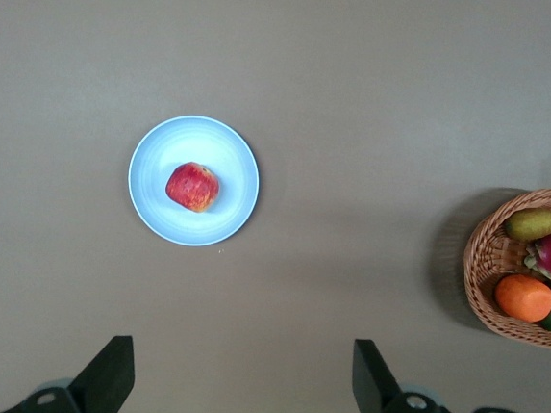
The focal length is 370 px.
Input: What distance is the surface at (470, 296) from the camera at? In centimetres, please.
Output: 57.4 centimetres
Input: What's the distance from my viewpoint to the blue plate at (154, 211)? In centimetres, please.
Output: 58.5 centimetres
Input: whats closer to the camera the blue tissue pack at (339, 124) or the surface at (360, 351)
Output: I can't answer that: there isn't a blue tissue pack in the photo.
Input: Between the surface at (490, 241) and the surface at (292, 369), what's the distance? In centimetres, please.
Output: 39.3 centimetres
